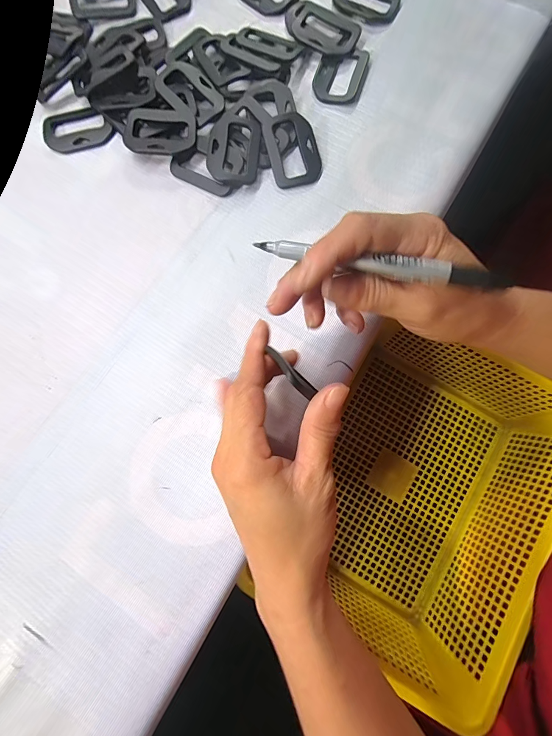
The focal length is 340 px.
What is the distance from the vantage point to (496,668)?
0.279m

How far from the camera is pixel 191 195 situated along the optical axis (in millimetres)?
287

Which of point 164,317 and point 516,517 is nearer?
point 164,317

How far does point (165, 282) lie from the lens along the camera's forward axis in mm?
268

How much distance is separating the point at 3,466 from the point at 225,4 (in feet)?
1.510

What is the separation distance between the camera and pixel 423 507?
388 mm

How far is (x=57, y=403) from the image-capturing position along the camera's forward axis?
0.251 m

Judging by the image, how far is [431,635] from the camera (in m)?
0.334

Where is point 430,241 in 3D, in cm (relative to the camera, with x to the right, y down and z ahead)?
(7.6, -6.2, 16.5)

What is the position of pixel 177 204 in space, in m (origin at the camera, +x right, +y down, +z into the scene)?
(-0.084, -0.139, 0.285)

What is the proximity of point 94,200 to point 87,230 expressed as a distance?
3.0cm

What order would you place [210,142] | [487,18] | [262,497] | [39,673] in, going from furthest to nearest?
[487,18], [210,142], [39,673], [262,497]

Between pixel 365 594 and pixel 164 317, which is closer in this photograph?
pixel 164 317

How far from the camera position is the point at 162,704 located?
0.687 feet

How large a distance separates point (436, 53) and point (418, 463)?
409 mm

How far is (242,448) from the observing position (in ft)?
0.557

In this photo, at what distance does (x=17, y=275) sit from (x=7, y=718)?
0.300 metres

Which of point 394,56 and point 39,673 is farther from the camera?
point 394,56

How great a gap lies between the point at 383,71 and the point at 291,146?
11.5cm

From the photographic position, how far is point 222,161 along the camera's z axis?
0.276m

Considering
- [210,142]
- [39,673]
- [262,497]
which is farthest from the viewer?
[210,142]

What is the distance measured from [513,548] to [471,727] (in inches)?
5.55

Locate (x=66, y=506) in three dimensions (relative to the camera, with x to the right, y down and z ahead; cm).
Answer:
(-14.7, 9.7, 23.7)
